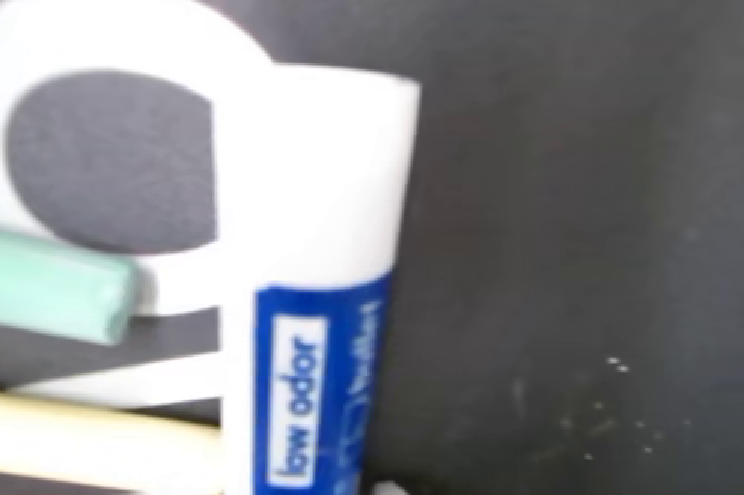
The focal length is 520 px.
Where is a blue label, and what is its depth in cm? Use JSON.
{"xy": [318, 337], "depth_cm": 5.0}
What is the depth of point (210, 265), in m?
0.07
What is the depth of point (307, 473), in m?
0.06
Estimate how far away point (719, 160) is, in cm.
6.5
